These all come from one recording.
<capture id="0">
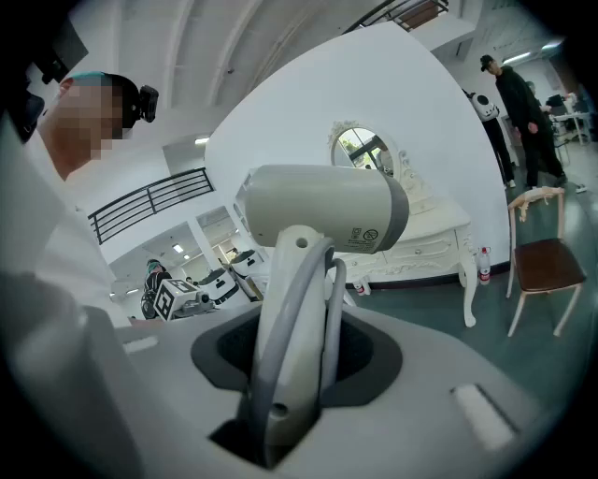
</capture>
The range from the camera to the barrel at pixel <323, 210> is 0.104 m.
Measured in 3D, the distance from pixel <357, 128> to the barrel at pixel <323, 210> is 1.219 m.
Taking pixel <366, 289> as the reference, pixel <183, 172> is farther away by 1.823 m.
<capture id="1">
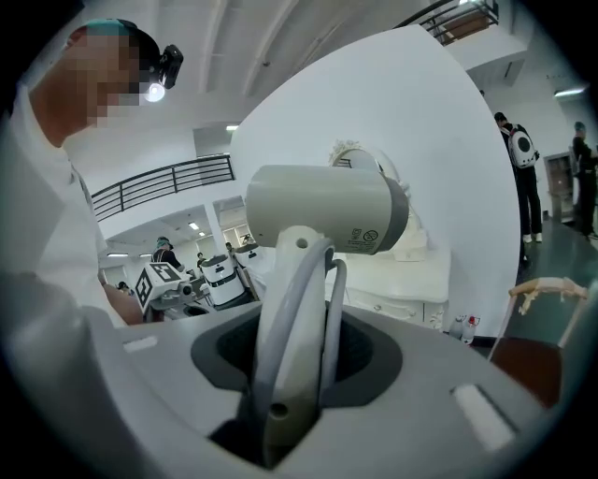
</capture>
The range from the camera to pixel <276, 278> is 0.090 m.
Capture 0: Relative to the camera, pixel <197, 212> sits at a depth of 3.121 m.
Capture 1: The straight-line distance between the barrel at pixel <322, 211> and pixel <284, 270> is 0.051 m.
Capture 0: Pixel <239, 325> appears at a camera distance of 0.066 m.
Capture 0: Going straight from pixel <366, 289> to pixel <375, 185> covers 1.596 m.
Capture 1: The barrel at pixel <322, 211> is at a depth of 0.103 m.
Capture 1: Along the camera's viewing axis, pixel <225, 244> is 3.489 m out.
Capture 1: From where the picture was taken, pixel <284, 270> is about 0.091 m away.
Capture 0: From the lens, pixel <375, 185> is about 0.105 m away.
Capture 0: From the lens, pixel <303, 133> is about 1.176 m away.
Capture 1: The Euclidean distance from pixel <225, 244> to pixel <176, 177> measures 2.443 m.
